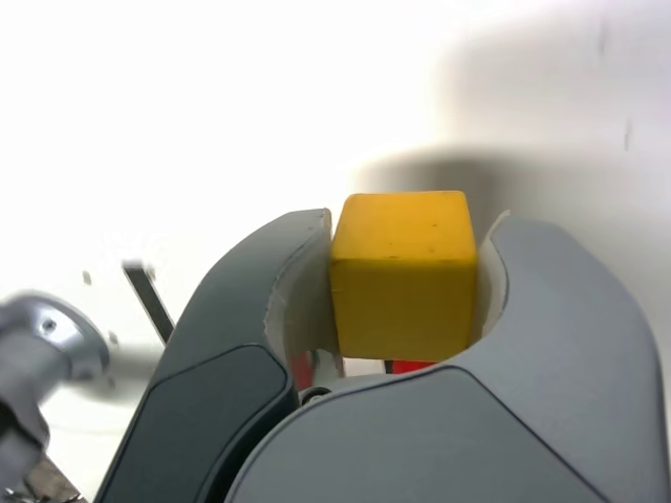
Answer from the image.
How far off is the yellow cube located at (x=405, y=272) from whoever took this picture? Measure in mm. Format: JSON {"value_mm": 108}
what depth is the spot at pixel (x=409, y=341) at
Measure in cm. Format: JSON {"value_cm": 12.0}
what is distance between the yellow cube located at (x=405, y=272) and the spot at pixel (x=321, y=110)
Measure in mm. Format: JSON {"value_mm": 143}
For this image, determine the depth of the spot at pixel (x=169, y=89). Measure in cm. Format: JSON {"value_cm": 23.4}
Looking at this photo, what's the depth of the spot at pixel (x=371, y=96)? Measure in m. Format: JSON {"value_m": 0.213}
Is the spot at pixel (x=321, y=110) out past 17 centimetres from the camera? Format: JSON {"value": true}
